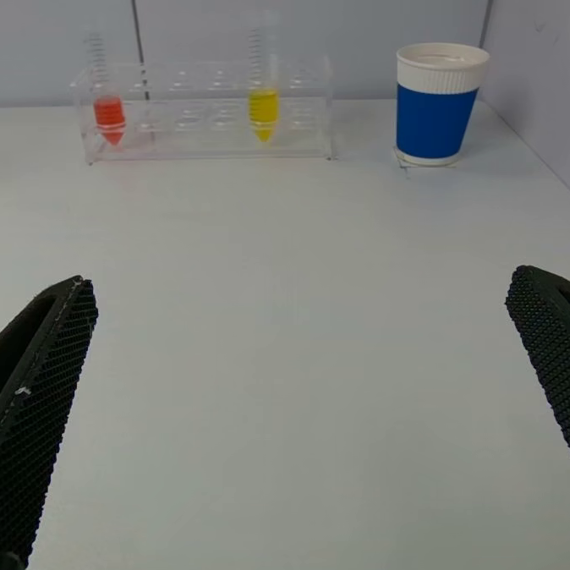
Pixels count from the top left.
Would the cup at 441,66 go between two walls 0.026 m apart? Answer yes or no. no
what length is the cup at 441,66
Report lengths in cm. approximately 11.0 cm
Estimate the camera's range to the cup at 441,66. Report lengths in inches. approximately 17.4 in
